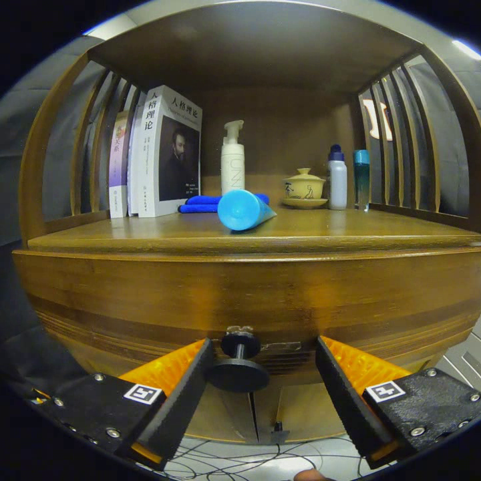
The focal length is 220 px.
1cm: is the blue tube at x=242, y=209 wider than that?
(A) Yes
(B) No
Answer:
A
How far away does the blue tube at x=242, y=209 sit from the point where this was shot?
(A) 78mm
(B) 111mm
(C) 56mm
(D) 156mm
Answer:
D
